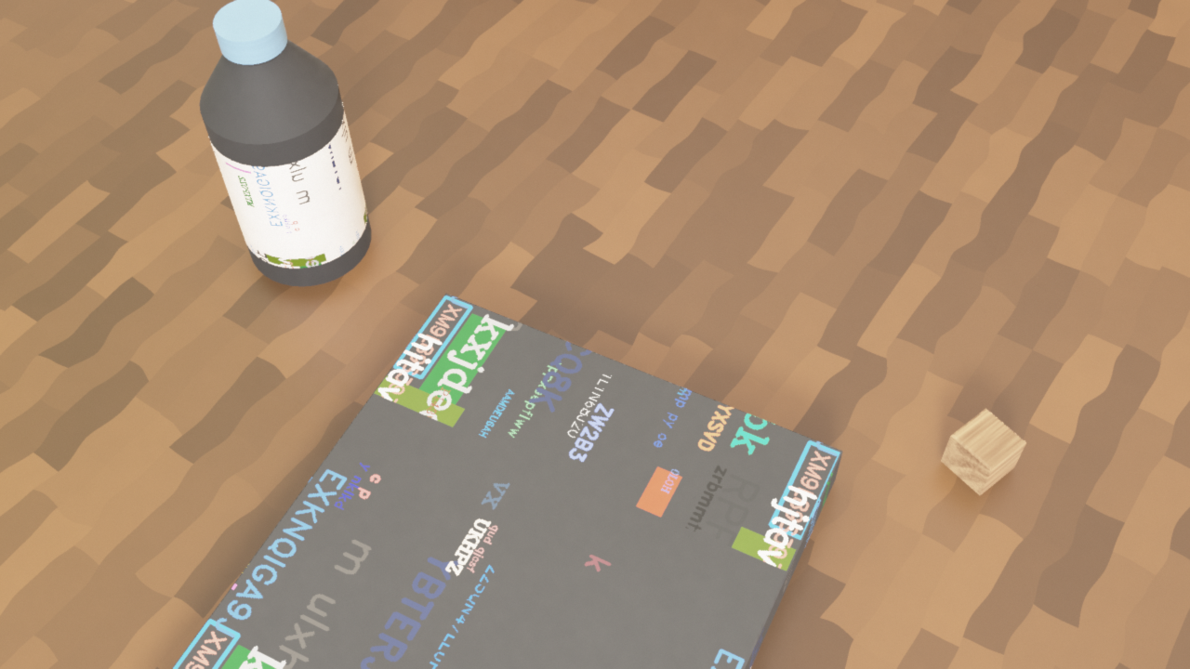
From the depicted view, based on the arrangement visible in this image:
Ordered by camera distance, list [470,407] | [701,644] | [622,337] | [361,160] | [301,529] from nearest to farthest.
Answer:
[701,644] < [301,529] < [470,407] < [622,337] < [361,160]

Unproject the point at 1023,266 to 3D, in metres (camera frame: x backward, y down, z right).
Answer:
(-0.668, -0.036, 0.223)

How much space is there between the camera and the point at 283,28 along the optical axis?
57.0 cm

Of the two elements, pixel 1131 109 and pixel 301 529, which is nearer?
pixel 301 529

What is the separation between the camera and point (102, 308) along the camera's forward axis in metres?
0.659

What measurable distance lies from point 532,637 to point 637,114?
0.338m

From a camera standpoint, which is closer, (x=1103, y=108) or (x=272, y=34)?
(x=272, y=34)

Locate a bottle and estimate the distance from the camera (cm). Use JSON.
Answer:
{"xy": [284, 150], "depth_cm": 58.9}

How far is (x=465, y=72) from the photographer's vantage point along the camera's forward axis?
763mm

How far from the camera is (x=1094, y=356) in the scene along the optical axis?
63.2 centimetres

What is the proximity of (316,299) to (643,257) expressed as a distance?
0.172 m

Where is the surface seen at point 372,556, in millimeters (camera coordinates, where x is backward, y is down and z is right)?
(-541, 94, -94)

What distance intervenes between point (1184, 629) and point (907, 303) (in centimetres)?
20.1

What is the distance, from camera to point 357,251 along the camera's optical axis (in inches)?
26.31

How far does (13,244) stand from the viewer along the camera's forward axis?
68.6 cm

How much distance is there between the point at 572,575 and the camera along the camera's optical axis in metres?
0.535

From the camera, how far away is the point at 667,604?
1.727 ft

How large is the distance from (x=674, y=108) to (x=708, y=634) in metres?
0.338
